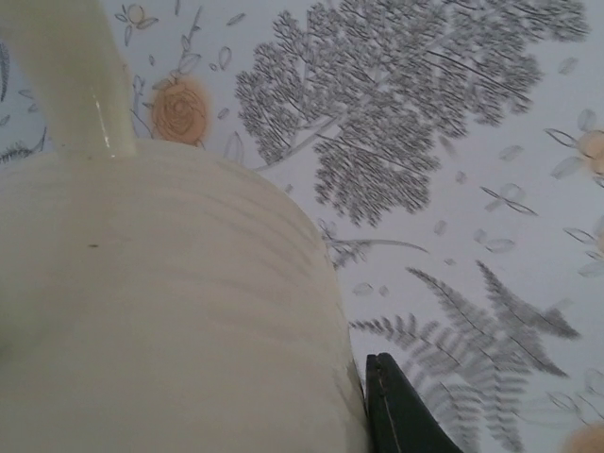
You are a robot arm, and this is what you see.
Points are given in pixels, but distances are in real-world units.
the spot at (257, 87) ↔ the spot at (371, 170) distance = 57 millimeters
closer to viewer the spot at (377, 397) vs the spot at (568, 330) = the spot at (377, 397)
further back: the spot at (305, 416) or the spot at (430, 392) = the spot at (430, 392)
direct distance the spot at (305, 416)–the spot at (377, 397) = 13 millimeters
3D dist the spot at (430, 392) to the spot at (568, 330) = 65 millimeters
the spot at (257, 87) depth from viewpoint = 168 millimeters
